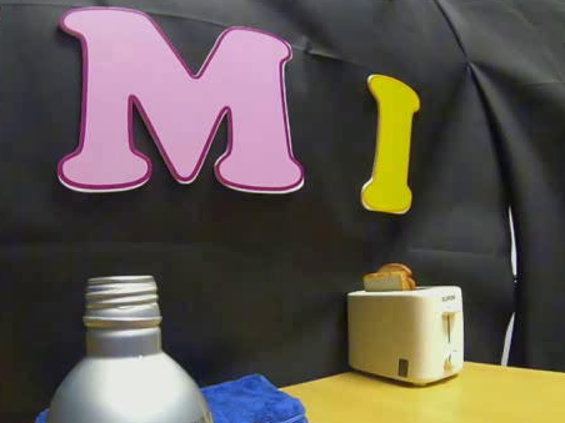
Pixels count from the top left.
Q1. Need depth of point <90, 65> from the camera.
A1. about 48.7 centimetres

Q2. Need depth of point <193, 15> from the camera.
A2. about 60.2 centimetres

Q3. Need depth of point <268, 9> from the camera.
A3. about 69.5 centimetres

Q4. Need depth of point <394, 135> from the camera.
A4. about 73.6 centimetres

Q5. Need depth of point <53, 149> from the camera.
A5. about 44.5 centimetres

